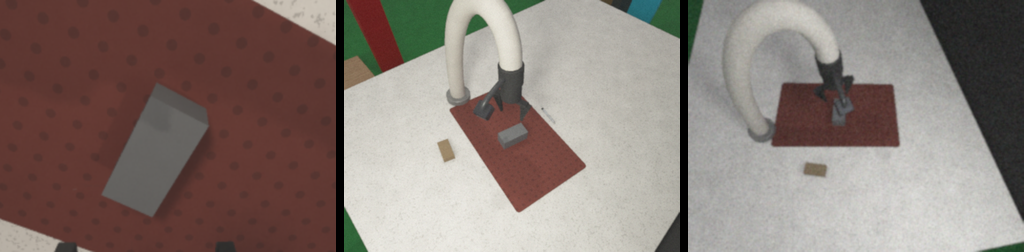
[request] The block located at (157, 150): less than 40 cm from camera? (yes/no)
[reply] yes
[request] Tell me whether the spot at pixel (99, 17) is closer to the camera than the spot at pixel (46, 167). (yes/no)
[reply] yes
[request] The spot at pixel (69, 138) from the block located at (157, 150), distance?
[reply] about 8.8 cm
[request] At what distance from the camera does the spot at pixel (192, 28) appear?
[reply] about 22.0 cm
[request] What's the camera depth reading for the spot at pixel (230, 221)?
[reply] about 27.9 cm
[request] Identify whichever of the spot at pixel (145, 116) and the spot at pixel (87, 223) lies farther from the camera.
[reply] the spot at pixel (87, 223)
[request] how far away is the spot at pixel (69, 138) from the camera in this shot
[reply] about 25.9 cm
